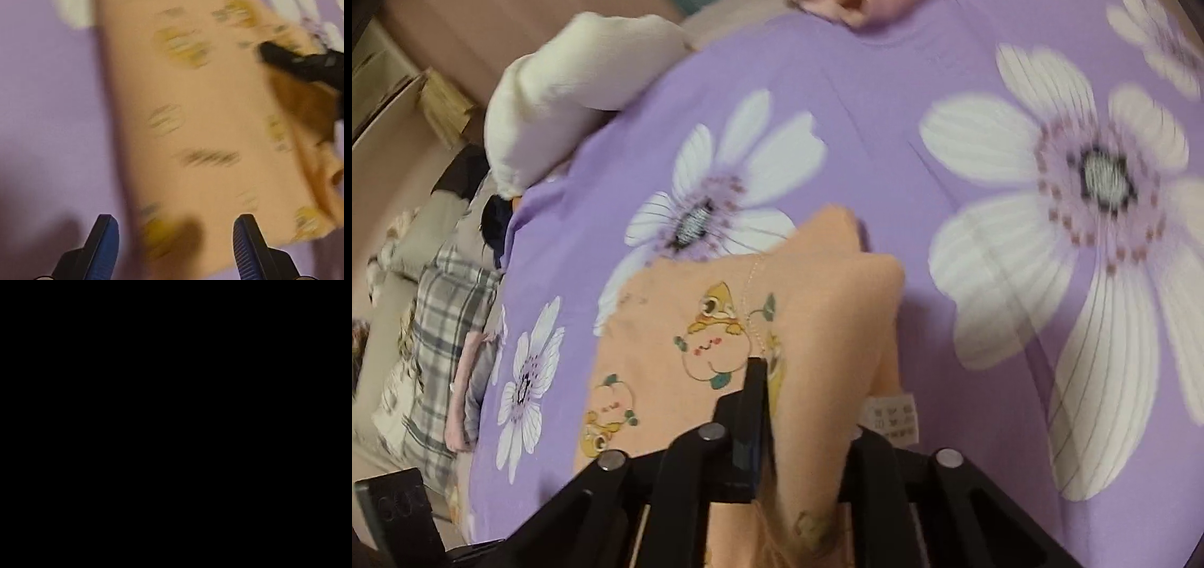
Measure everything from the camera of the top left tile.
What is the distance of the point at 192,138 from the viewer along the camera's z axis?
0.563ft

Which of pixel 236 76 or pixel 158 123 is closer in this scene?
pixel 158 123

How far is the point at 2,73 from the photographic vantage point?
0.521ft

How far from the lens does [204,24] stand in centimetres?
22.4

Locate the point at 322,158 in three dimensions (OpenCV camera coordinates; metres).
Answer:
(0.111, 0.013, 0.226)

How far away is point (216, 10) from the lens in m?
0.24

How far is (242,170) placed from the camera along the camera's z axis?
18.3 cm

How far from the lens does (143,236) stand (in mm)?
149

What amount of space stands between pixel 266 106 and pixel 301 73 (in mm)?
36

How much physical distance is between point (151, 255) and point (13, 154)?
8.2 centimetres

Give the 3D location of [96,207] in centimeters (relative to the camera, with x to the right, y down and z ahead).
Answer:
(-3.8, 3.4, 16.2)

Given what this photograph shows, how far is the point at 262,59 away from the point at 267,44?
1.3 cm

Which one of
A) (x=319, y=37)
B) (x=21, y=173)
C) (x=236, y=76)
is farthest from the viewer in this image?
(x=319, y=37)

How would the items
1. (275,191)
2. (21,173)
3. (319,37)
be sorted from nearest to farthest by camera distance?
(21,173) → (275,191) → (319,37)

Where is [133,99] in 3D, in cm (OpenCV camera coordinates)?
(-2.1, -2.1, 17.5)

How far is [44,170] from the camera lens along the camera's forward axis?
15.4 centimetres

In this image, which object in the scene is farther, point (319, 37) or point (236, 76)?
point (319, 37)

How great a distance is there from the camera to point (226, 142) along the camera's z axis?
18.4 cm

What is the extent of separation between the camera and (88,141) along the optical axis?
0.17m

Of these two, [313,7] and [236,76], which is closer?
[236,76]

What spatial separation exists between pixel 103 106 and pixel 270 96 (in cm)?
12.1

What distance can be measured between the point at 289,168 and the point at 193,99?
8.3 cm

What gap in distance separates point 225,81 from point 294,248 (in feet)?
0.46
